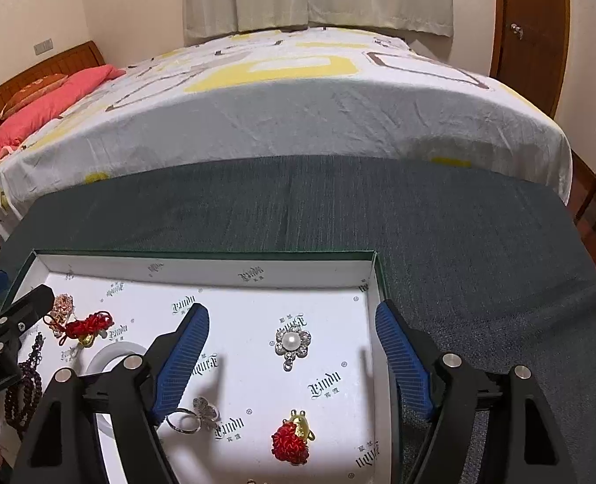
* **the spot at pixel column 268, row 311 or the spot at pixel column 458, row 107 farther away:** spot at pixel column 458, row 107
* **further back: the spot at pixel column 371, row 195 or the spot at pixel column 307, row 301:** spot at pixel column 371, row 195
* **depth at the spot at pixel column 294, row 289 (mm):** 176
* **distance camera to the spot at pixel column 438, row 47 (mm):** 1207
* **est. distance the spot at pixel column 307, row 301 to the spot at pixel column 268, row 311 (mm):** 26
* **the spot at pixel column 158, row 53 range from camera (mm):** 1349
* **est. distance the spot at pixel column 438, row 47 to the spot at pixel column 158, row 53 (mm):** 1875
